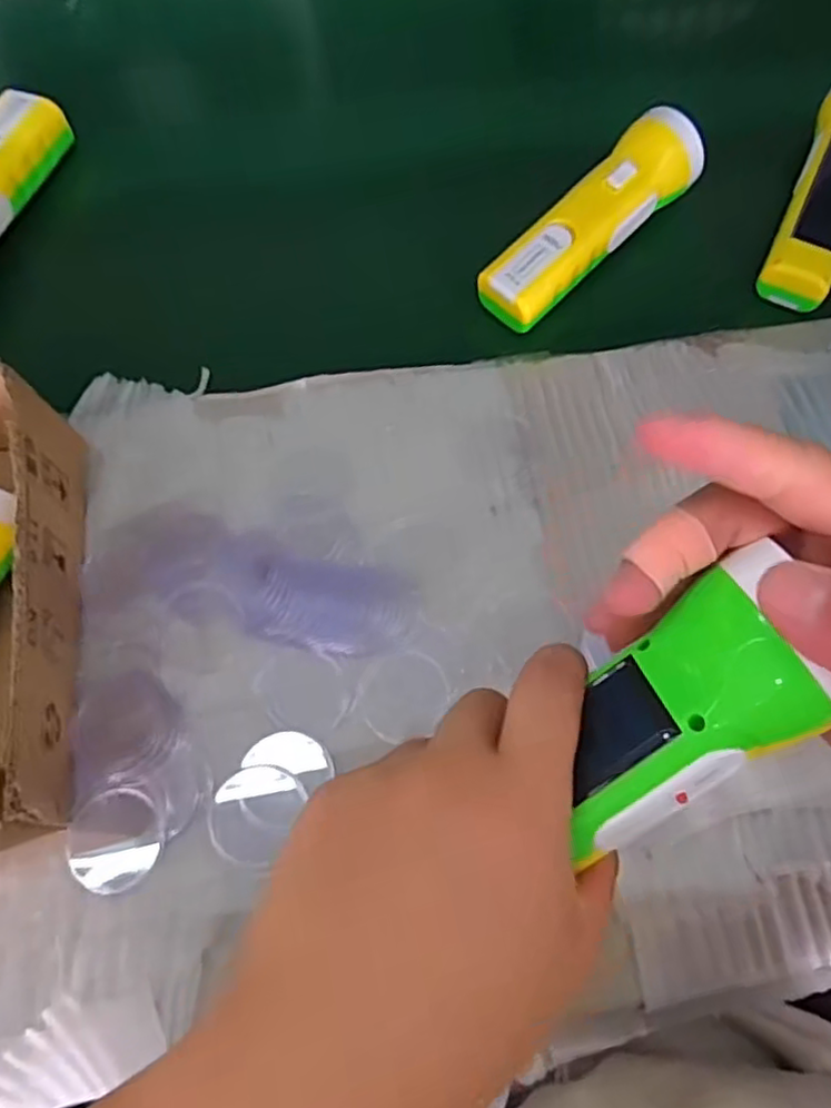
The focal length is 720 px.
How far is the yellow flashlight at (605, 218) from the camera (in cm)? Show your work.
Edges: (495, 318), (694, 123)
True size ≈ 17.0 cm
Apparent size = √((694 − 495)² + (318 − 123)²) = 279 px
Distance = focal length × true size ÷ apparent size = 720 × 17.0 ÷ 279 = 43.9 cm
